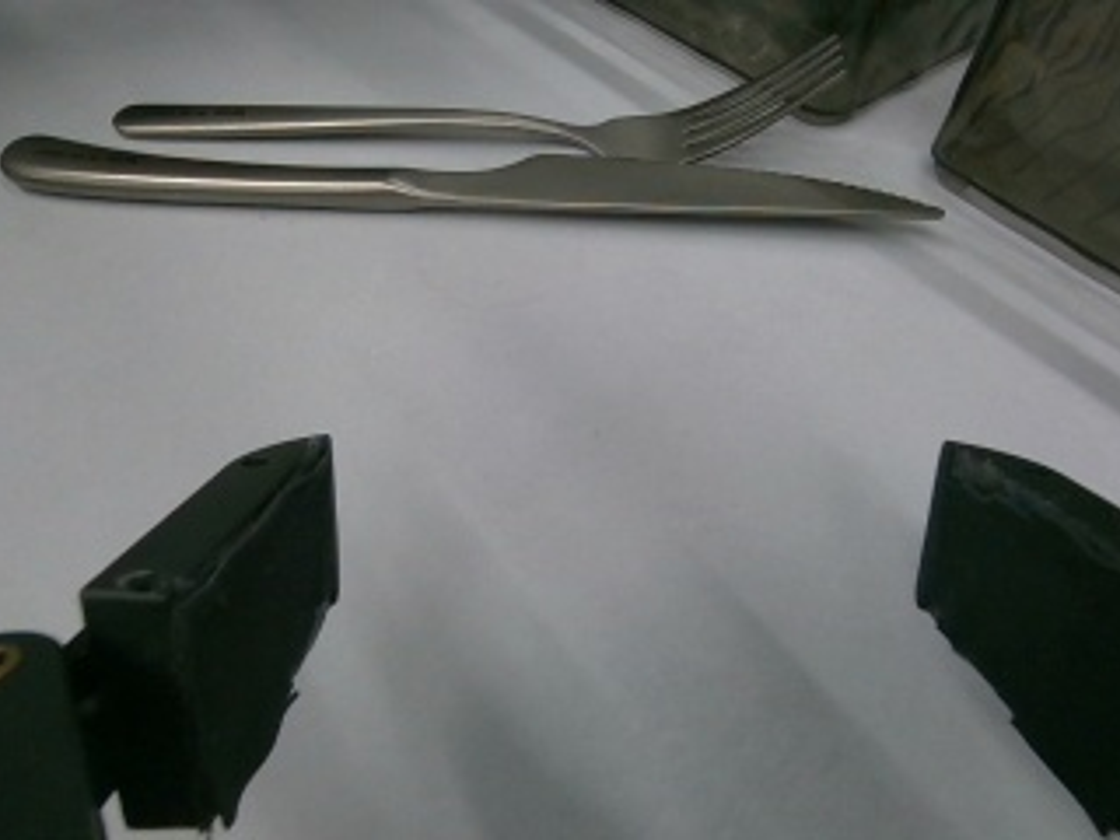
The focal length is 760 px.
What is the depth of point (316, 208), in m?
0.187
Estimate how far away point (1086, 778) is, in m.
0.069
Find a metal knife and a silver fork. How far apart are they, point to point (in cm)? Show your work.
Metal knife: at (544, 183), depth ≈ 18.2 cm
Silver fork: at (684, 134), depth ≈ 19.3 cm
Difference across the image ≈ 3.9 cm
Depth difference = 19.3 - 18.2 = 1.1 cm
Distance = sqrt(difference across the image^2 + depth difference^2) = sqrt(3.9^2 + 1.1^2) = 4.1 cm
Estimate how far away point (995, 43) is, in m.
0.162
